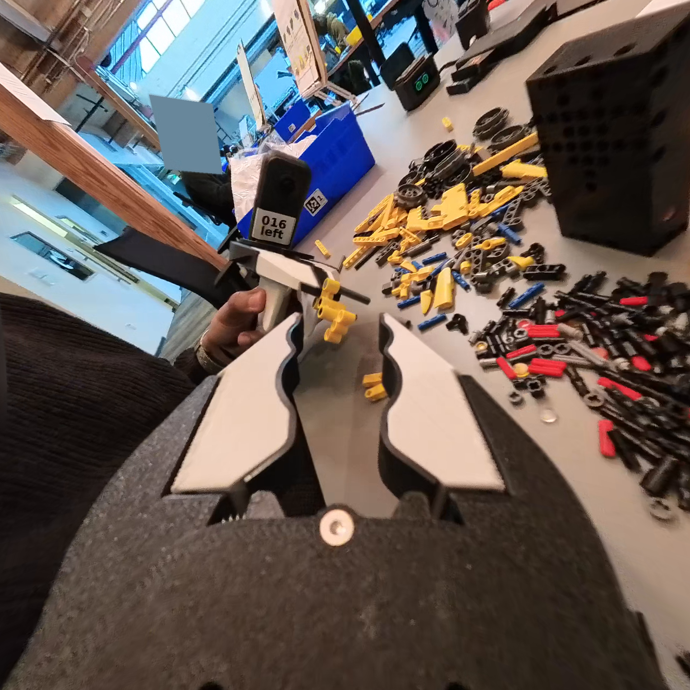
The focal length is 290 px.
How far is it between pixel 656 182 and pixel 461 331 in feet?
0.39

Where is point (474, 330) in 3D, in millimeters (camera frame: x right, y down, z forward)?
(94, -11, 209)

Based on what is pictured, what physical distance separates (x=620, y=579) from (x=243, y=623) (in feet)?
0.47

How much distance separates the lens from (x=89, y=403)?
0.732ft

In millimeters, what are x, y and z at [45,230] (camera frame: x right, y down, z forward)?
(-3933, -1503, 3801)

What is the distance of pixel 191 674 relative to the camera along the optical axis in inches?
1.47

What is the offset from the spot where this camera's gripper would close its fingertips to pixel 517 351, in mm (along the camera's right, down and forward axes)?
(105, 18, 24)

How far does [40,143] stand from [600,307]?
2.22m

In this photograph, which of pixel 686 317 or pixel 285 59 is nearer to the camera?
pixel 686 317

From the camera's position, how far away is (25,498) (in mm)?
163

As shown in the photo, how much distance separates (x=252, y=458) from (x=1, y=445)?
0.694 feet

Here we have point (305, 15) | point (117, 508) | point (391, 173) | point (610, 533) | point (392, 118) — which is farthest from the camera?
point (305, 15)

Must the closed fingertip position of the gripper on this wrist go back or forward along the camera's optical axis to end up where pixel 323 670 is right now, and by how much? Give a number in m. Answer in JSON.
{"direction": "back", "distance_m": 0.115}

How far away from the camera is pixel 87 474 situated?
19.3cm

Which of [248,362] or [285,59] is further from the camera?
[285,59]

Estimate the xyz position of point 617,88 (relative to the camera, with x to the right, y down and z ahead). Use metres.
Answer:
(0.111, -0.105, 0.118)

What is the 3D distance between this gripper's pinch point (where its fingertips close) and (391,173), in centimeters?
42.0

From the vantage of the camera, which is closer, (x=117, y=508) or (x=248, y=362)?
(x=117, y=508)

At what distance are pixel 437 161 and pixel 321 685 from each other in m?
0.41

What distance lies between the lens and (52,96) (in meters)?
4.06

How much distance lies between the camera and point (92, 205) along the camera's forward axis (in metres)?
4.77

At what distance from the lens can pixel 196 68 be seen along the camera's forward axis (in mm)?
4939

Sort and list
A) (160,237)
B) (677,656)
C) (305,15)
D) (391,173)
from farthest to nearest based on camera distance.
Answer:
(160,237) > (305,15) > (391,173) > (677,656)

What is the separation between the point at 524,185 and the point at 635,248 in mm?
123

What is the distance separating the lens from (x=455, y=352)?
209 mm

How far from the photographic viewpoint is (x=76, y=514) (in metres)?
0.17

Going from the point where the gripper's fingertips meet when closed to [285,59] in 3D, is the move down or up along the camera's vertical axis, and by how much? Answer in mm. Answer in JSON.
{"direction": "up", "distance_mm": 4581}
